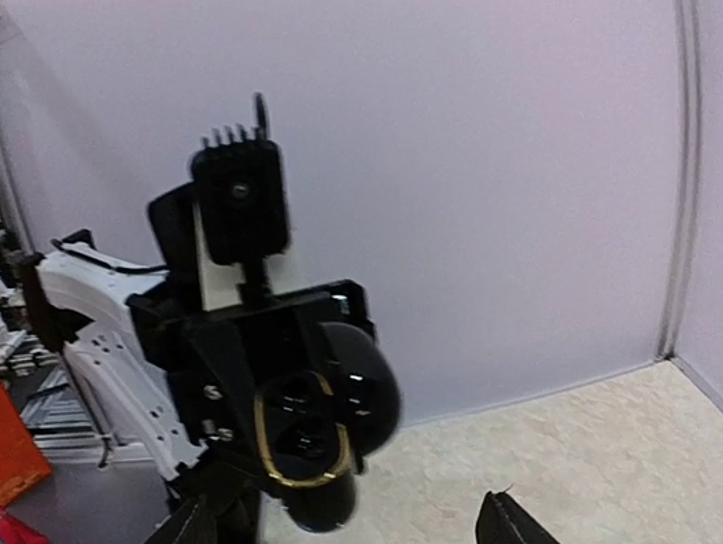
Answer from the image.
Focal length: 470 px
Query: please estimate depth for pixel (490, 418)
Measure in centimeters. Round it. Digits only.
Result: 67
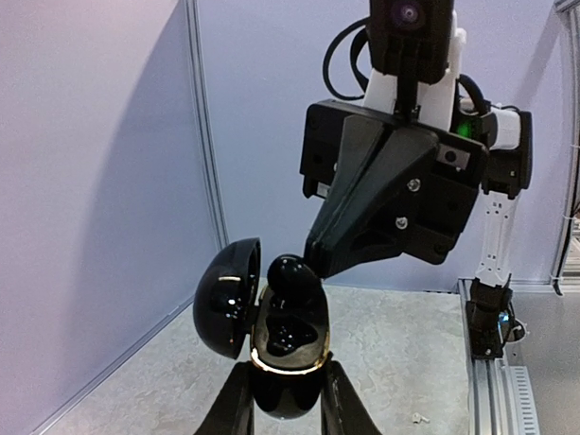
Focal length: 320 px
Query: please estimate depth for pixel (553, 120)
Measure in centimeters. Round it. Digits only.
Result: 57
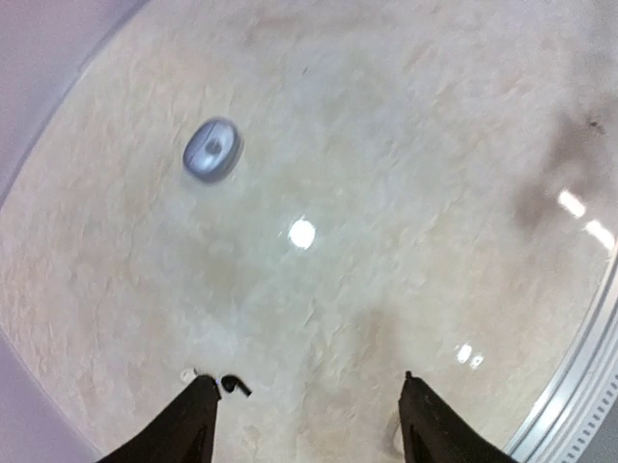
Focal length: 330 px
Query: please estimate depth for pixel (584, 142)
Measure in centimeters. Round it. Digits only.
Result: 29
